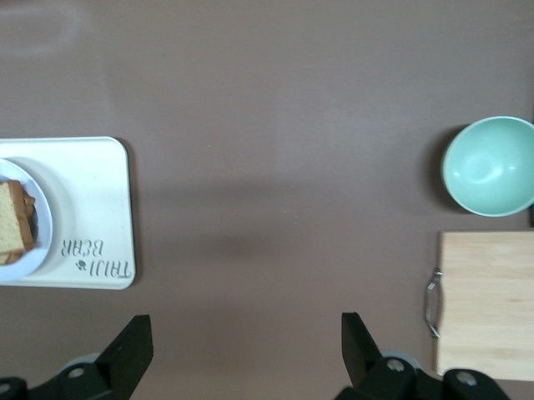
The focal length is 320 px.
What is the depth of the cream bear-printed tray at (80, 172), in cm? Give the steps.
Actual size ≈ 26.7 cm
Edges: (67, 138), (67, 287)
Size in the image = 287 − 138 = 149 px
Depth = focal length × actual size ÷ size in the image = 320 × 26.7 ÷ 149 = 57.3 cm
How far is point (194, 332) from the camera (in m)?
0.569
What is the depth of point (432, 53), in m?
0.467
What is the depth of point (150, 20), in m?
0.510
